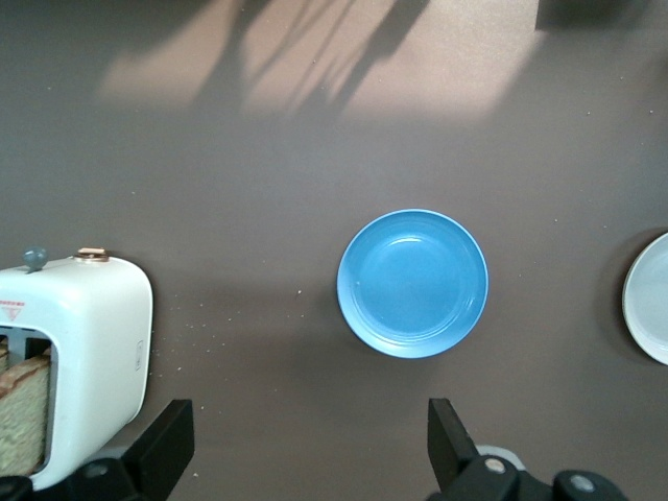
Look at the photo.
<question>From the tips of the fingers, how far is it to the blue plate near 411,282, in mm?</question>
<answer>Something like 399 mm.</answer>
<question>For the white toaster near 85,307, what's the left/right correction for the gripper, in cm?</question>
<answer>Roughly 24.1 cm left for the white toaster near 85,307.</answer>
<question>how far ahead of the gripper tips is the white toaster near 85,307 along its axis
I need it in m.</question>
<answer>Roughly 0.233 m ahead of the tips.</answer>
